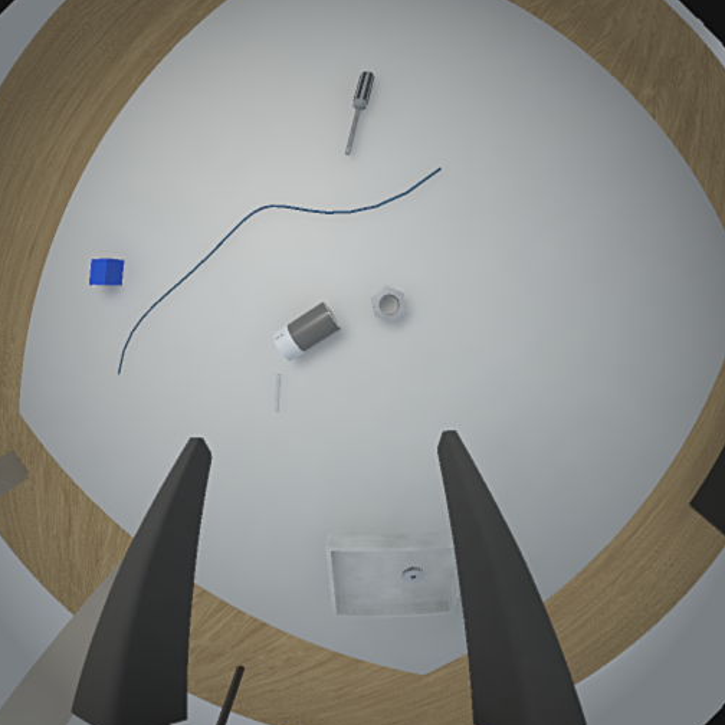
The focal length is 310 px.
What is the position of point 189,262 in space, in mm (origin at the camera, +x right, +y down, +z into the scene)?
(-201, -119, 312)

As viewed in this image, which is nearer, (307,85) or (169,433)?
(307,85)

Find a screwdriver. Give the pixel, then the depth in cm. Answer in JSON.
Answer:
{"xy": [360, 104], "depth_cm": 26.3}

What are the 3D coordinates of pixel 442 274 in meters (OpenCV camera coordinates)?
(0.084, -0.093, 0.311)

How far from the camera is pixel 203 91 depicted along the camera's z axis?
0.875 ft

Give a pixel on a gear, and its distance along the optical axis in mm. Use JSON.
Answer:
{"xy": [413, 574], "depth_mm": 372}

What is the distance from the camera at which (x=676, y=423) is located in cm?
33.5

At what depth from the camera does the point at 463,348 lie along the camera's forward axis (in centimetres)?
32.4

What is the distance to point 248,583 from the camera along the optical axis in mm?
400

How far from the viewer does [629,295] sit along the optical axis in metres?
0.30

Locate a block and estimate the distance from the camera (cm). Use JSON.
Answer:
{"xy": [107, 271], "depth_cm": 28.3}

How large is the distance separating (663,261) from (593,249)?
0.16 metres

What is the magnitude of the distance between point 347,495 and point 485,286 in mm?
292

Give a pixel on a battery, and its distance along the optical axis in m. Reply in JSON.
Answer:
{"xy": [307, 331], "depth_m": 0.292}

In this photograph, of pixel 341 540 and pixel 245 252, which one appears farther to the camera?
pixel 341 540

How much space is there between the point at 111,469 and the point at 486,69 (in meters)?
0.81

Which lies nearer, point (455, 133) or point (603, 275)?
point (455, 133)

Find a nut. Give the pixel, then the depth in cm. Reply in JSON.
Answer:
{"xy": [400, 308], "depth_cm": 30.2}

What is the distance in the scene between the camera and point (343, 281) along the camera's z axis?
0.32 meters

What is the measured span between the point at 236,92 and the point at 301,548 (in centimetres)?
62.4

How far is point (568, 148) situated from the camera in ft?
0.90

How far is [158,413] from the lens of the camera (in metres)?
0.35
